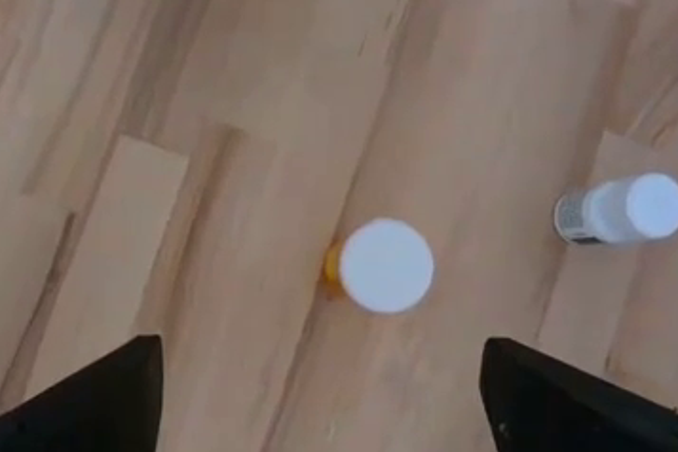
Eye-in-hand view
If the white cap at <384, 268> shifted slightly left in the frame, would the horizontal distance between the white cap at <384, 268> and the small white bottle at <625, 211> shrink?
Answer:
no
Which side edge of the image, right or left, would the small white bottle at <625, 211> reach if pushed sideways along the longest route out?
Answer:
left
